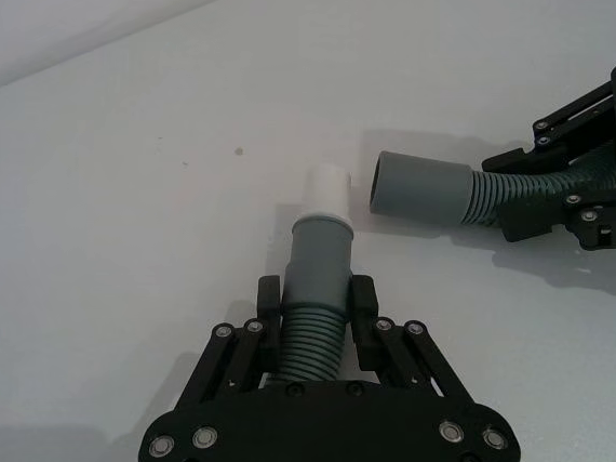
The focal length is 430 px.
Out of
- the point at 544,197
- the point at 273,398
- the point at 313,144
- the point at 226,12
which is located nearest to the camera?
the point at 273,398

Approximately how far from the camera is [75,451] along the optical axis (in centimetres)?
14.2

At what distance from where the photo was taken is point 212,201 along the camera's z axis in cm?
21.0

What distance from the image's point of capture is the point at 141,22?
0.317 meters

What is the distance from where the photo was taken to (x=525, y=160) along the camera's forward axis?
0.572 feet

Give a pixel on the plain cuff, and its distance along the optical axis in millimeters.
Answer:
[422, 187], 167 millimeters

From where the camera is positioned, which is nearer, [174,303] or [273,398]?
[273,398]

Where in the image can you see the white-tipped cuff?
(320,252)

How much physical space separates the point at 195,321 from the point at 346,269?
0.067 m

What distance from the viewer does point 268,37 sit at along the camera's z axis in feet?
0.943

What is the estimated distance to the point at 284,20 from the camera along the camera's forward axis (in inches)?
11.89

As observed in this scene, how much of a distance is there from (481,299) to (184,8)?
0.985 feet

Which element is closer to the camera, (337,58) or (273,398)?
(273,398)

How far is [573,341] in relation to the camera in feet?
0.542

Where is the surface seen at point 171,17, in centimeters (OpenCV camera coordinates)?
(-10.3, -16.1, 32.2)

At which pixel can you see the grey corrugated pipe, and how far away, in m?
[311, 348], 0.139 m

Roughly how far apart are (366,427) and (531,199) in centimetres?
11.0

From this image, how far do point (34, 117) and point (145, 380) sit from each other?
186 millimetres

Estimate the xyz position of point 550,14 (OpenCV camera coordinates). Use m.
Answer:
(0.179, -0.159, 0.318)

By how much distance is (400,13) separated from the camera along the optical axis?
1.023 ft
